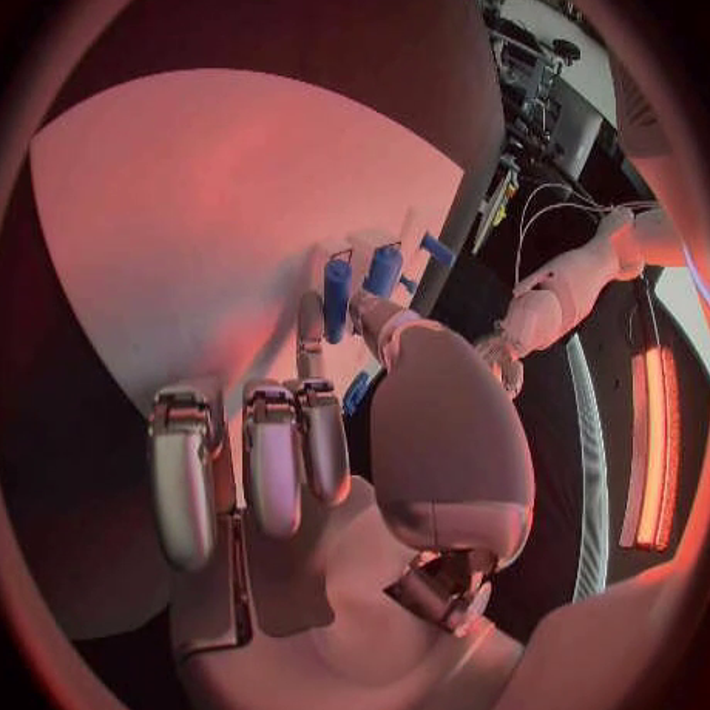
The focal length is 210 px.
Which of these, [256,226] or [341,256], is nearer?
[256,226]

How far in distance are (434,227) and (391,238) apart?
15.7cm

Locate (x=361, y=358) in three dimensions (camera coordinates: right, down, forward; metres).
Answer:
(0.011, 0.005, 0.314)

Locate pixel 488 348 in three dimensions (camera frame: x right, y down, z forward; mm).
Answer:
(259, -12, 358)

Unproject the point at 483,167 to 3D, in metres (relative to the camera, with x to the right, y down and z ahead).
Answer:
(0.281, -0.325, 0.333)

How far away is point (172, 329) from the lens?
6.6 centimetres

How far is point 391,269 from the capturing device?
0.137m

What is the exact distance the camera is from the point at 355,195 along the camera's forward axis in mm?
115

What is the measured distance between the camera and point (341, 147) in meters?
0.086

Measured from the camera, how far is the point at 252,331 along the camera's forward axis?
108mm

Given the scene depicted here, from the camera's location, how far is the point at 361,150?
0.097 m

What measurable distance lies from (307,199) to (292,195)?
1.0 cm

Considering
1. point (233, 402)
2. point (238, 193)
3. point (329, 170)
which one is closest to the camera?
point (238, 193)

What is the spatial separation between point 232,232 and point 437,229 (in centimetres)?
28.9

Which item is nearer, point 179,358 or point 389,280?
point 179,358

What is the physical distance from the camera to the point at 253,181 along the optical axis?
65mm

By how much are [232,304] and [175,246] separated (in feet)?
0.123

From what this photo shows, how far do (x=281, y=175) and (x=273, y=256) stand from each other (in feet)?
0.106

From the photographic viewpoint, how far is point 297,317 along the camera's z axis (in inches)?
5.30

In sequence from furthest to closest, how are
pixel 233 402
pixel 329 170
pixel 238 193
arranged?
pixel 233 402 > pixel 329 170 > pixel 238 193

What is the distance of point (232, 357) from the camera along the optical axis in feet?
0.342

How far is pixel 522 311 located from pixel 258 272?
0.417 metres

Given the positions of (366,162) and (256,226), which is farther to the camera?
(366,162)
